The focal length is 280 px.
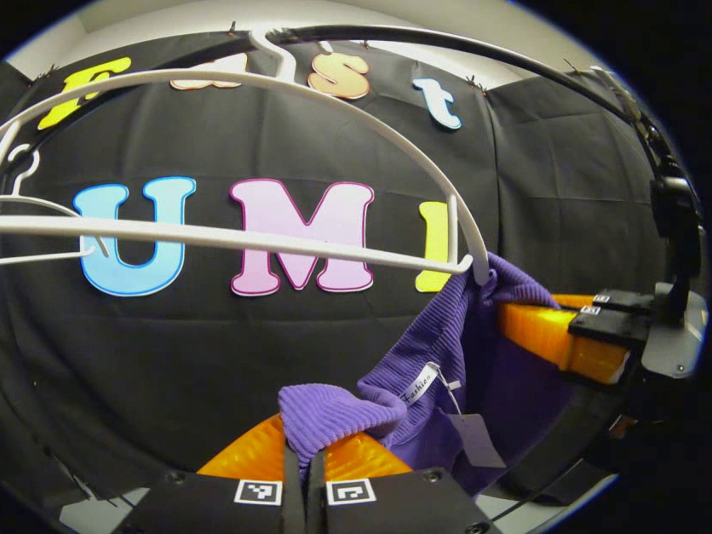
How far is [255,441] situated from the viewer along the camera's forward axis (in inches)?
3.54

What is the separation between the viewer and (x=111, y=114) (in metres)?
0.40

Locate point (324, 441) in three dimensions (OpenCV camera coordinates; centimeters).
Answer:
(-0.9, 8.2, 9.1)

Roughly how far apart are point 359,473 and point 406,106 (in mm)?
985

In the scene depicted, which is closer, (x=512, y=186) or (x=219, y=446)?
(x=219, y=446)

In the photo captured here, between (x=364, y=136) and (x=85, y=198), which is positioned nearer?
(x=85, y=198)

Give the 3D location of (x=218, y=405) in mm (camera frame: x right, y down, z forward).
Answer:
(-343, 415, 558)

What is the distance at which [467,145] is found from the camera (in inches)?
33.46

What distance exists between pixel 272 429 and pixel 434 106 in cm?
106.7

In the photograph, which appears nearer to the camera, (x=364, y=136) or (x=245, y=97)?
(x=245, y=97)

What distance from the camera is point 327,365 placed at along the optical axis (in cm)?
68.6

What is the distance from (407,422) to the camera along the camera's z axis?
0.499 ft

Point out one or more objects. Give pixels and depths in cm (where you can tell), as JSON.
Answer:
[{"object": "purple garment", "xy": [439, 395], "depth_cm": 16.1}, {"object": "white hanger", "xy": [209, 234]}, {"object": "purple sweater", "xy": [473, 371]}]

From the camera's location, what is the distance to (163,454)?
0.47 meters

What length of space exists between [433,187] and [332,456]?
84.5 cm

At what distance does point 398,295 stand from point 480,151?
70.3 centimetres

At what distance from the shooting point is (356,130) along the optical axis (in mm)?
693

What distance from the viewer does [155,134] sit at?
46.9 cm
